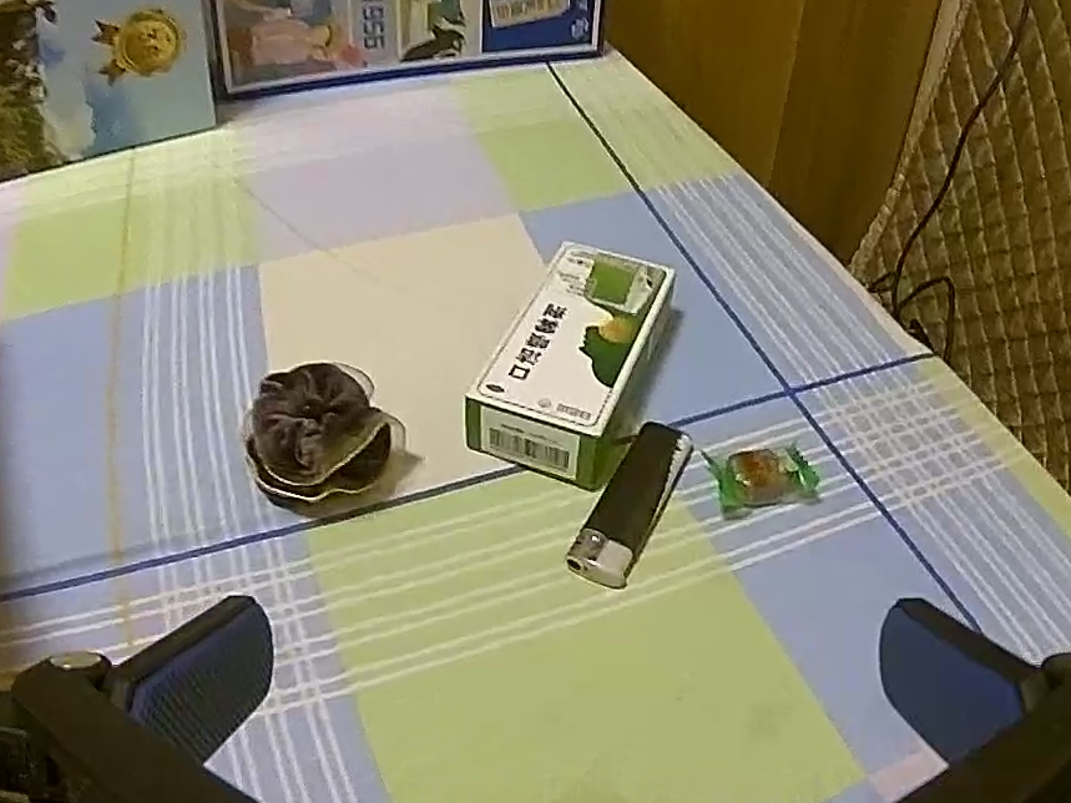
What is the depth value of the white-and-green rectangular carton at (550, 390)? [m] 0.367
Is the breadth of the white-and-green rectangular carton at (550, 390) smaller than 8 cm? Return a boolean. true
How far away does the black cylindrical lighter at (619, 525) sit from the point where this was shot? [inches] 13.9
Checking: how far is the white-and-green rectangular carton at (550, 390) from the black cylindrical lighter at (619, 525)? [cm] 6.0
